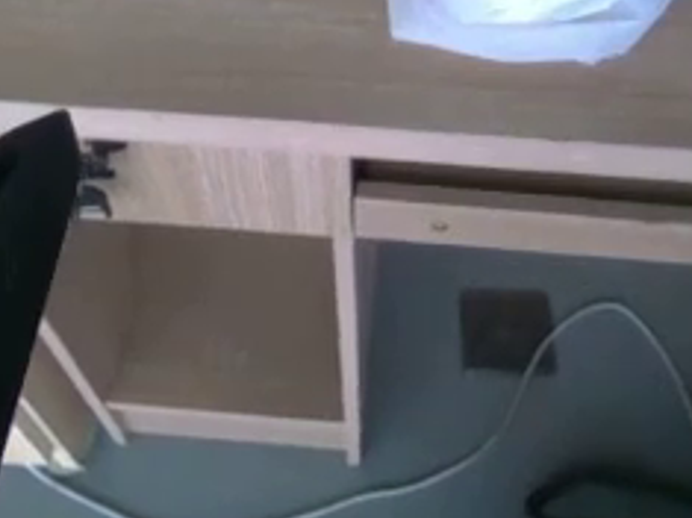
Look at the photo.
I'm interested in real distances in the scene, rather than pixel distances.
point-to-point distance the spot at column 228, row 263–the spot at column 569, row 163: 659 mm
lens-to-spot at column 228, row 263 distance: 1119 mm
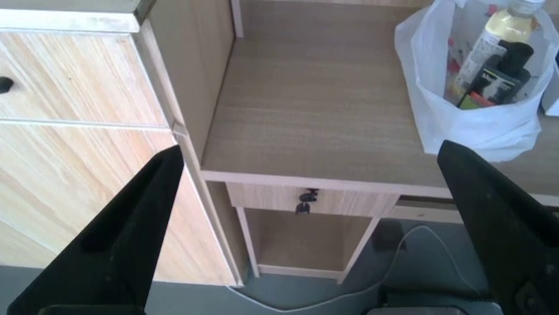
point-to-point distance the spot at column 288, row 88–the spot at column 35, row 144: 381 mm
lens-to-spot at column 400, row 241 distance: 1131 mm
